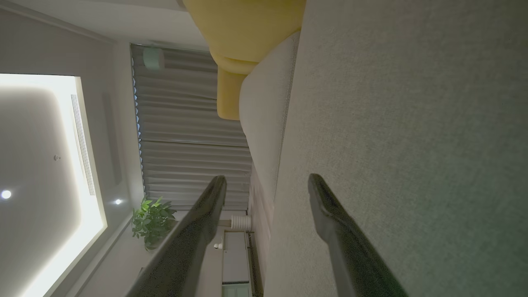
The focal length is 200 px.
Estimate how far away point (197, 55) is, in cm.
325.7
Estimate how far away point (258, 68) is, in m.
1.039
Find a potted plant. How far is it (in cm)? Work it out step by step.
Position in the image: (152, 220)
Edges: (140, 237), (165, 202)
Size in pixels = sqrt((165 - 140)**2 + (237 - 202)**2) = 43 px
True size ~ 66.1 cm
Depth = focal length * true size / size in pixels = 200 * 66.1 / 43 = 307.4 cm
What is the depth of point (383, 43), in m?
0.147
